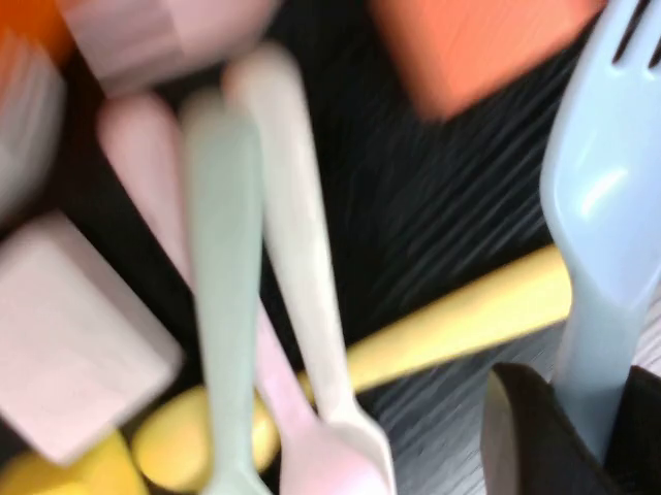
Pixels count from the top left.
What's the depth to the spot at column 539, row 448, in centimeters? Approx. 8.2 cm.
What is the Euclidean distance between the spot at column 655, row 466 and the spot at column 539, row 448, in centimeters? Approx. 2.8 cm.
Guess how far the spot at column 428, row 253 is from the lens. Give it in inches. Approx. 8.6 in.
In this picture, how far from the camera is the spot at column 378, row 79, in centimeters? Approx. 20.6 cm.
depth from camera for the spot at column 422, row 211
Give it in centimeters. Approx. 21.6 cm.
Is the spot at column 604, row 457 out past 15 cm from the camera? No.
